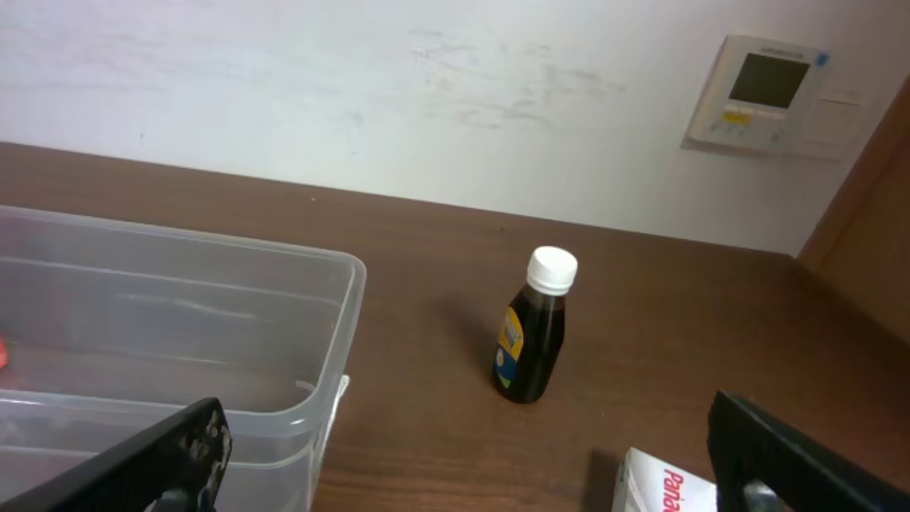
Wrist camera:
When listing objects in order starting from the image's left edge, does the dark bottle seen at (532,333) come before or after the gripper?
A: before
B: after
B
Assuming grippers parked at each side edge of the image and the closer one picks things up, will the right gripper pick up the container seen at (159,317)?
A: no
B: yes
A
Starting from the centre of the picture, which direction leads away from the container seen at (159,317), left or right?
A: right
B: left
A
